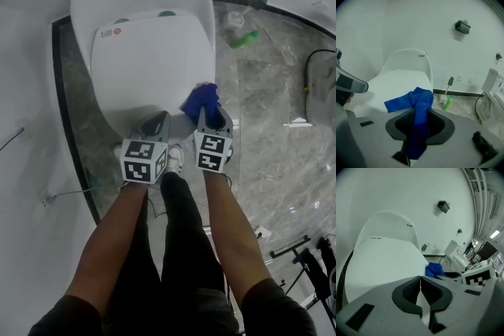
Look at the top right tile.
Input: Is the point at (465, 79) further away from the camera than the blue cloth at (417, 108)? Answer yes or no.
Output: yes
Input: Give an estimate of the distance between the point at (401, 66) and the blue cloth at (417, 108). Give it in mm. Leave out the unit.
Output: 383
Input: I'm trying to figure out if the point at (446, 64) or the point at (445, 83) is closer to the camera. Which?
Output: point at (446, 64)
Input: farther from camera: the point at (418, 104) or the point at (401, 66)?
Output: point at (401, 66)
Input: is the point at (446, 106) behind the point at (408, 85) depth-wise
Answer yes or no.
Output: yes
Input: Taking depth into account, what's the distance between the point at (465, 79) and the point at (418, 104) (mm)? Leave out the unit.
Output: 937
